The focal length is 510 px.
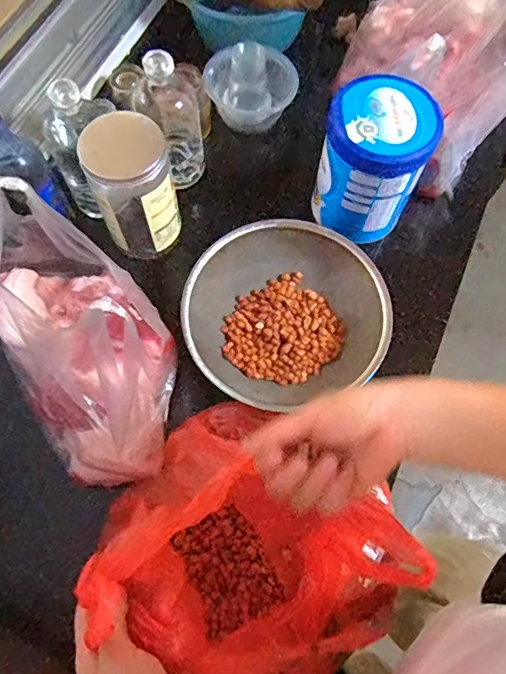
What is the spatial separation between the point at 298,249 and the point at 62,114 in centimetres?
31.9

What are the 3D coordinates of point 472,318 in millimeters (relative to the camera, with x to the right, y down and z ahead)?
(659, -54, 1537)

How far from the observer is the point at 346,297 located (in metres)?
0.65

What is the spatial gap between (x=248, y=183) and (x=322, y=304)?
29.0cm

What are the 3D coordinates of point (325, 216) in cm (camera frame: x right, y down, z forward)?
(9.9, -16.4, 69.5)

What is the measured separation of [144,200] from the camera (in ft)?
1.96

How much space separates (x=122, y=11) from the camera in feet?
2.44

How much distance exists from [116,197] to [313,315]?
0.914 ft

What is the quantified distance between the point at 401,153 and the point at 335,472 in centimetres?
36.9

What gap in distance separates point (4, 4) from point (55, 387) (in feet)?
1.94

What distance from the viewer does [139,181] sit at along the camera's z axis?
571mm

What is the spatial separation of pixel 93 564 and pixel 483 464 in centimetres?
27.8

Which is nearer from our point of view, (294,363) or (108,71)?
(294,363)

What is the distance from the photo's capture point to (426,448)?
36.4 centimetres

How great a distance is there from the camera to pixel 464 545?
705 mm

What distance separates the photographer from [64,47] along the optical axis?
0.70 metres

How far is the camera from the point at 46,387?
0.55 metres

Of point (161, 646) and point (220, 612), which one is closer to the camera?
point (161, 646)

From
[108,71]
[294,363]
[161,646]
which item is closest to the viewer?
[161,646]

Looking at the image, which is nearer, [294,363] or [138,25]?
[294,363]

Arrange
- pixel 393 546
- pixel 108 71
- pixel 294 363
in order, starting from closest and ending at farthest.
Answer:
pixel 393 546 → pixel 294 363 → pixel 108 71

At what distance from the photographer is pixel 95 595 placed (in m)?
0.34

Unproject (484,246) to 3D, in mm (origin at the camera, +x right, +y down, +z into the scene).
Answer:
(715, -278, 1579)
